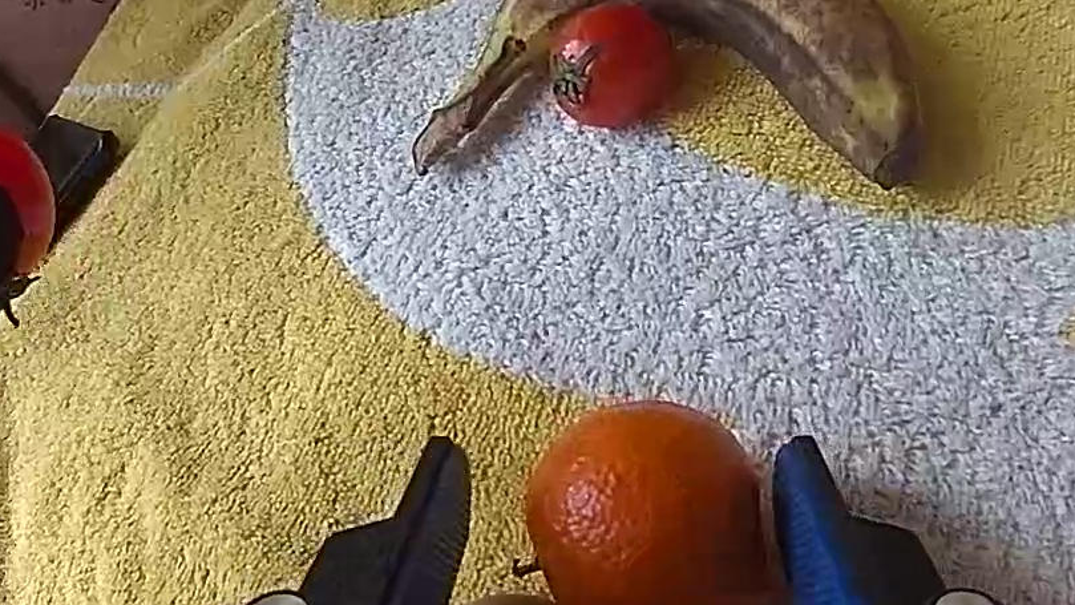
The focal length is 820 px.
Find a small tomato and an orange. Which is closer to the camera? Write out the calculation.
Small tomato: pixel (611, 65), depth ≈ 17.8 cm
Orange: pixel (645, 525), depth ≈ 10.6 cm
Depths: 10.6 < 17.8
Closer: orange
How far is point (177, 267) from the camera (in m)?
0.219
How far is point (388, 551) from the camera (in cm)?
9.0
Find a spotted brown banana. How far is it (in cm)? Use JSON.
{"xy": [731, 7], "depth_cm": 17.4}
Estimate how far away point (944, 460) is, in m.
0.126
